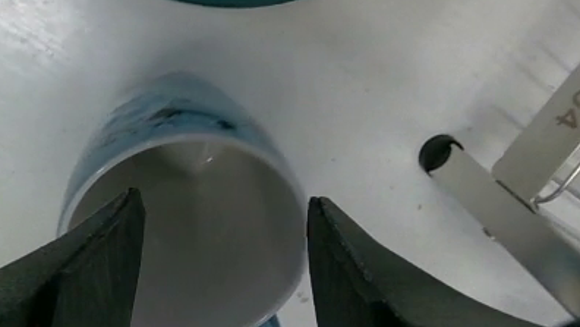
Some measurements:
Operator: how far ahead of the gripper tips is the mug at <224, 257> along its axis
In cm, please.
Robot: 2.4
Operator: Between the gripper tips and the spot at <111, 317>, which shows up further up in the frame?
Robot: the gripper tips
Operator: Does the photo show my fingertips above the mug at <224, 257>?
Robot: yes
